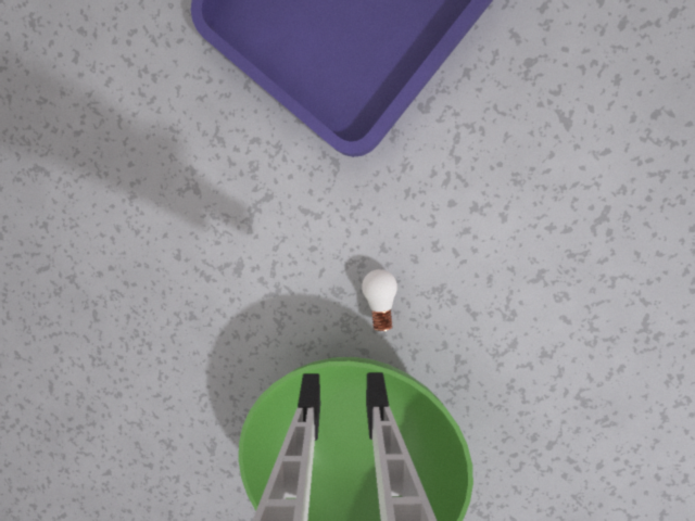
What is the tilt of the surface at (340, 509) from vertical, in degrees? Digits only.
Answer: 36
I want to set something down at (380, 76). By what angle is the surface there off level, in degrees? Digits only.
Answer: 0
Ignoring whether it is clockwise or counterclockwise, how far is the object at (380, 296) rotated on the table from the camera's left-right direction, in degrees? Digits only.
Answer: 85
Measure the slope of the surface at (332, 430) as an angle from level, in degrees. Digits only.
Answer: 0
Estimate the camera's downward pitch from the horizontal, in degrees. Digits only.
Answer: 78
